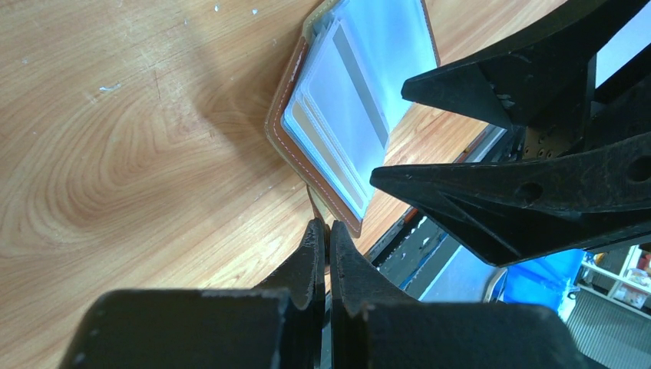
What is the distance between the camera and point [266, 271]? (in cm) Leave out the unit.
20.9
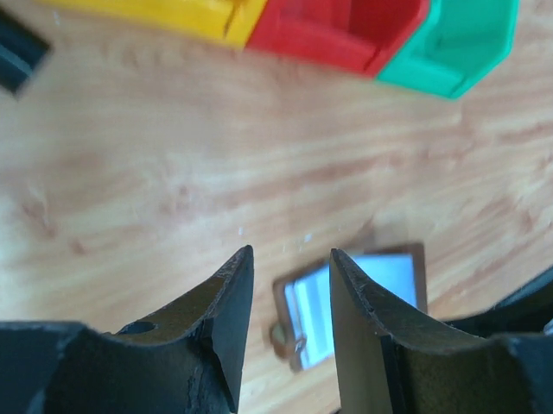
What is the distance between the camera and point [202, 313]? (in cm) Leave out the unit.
8.3
